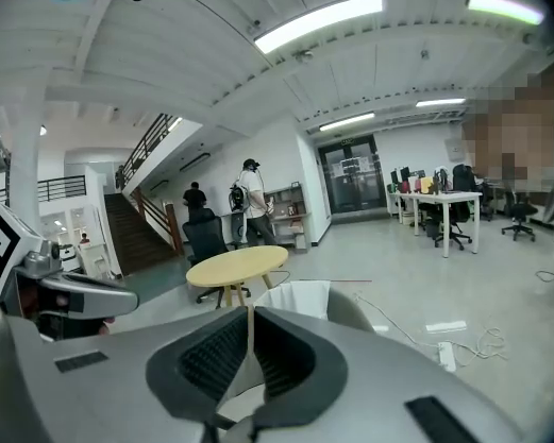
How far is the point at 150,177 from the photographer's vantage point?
13.096ft

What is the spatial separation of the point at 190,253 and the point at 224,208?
1436 mm

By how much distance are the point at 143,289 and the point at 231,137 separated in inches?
144.79

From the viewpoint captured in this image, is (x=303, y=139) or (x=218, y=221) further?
(x=303, y=139)

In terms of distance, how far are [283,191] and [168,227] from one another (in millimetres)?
3133

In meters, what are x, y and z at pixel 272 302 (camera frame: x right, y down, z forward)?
(-0.007, 0.198, 0.367)

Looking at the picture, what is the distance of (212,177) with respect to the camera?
13.443 feet

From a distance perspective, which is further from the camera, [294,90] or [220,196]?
[220,196]

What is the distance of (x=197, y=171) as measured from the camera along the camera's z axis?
4.297 m

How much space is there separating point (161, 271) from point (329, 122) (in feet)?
14.323

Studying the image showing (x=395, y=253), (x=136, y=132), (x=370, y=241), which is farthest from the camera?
(x=136, y=132)

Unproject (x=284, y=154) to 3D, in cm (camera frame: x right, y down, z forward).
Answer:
(17.2, -138.3, 322.8)

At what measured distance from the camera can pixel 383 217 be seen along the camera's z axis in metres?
4.575

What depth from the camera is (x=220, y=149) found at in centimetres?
386.9

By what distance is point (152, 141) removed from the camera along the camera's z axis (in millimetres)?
3661

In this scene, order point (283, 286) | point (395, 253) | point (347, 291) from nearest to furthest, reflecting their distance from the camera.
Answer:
1. point (283, 286)
2. point (347, 291)
3. point (395, 253)

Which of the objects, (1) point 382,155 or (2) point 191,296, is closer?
(2) point 191,296

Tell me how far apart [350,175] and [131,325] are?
5.879 metres

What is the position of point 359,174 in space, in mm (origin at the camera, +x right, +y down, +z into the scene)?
(2566, -1446, 4713)

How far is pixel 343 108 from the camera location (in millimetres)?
3166

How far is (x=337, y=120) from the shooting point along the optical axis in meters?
3.047

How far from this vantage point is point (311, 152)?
3.965 metres

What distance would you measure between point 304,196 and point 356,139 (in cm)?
314.4
